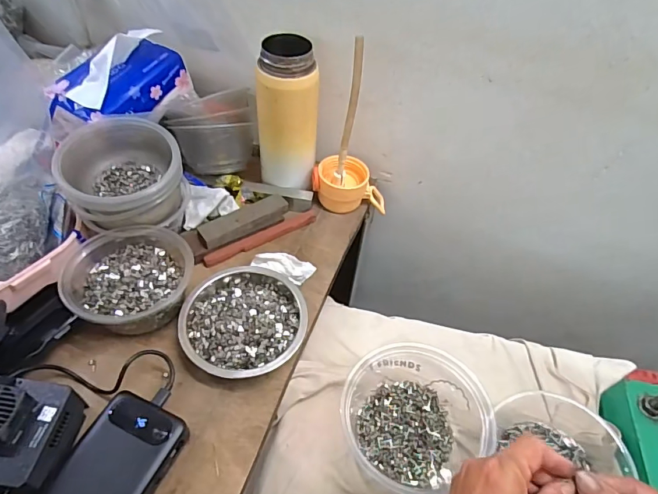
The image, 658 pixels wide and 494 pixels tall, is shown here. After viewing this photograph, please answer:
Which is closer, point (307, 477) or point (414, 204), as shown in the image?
point (307, 477)

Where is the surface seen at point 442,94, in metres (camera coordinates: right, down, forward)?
(0.132, -0.177, 0.507)

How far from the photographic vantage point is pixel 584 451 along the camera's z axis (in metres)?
0.409

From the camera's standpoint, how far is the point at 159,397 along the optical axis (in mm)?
392

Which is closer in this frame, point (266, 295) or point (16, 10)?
point (266, 295)

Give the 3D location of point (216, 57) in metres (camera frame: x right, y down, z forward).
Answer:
(-0.140, -0.236, 0.543)

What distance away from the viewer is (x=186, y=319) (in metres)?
0.436

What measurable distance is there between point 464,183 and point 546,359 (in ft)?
0.794

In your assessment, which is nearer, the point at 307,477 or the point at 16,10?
the point at 307,477

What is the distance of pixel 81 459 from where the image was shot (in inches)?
13.77

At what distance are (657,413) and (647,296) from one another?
0.289m

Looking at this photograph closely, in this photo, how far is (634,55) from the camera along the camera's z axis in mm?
417

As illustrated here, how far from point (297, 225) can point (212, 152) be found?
0.145 metres

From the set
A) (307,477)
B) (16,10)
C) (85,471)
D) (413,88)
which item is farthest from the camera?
(16,10)

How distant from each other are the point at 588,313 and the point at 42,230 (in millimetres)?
755

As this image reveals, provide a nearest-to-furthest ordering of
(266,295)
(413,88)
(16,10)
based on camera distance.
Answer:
(266,295) → (413,88) → (16,10)

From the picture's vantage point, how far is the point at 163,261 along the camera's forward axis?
1.496 ft

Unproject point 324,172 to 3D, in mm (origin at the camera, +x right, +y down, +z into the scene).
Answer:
(-6, -100, 581)

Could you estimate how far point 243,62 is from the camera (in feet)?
1.719

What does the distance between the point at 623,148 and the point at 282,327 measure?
0.422 meters

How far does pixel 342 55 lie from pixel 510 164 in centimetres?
24.7

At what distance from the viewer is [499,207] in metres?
0.601

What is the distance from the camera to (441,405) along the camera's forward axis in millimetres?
445
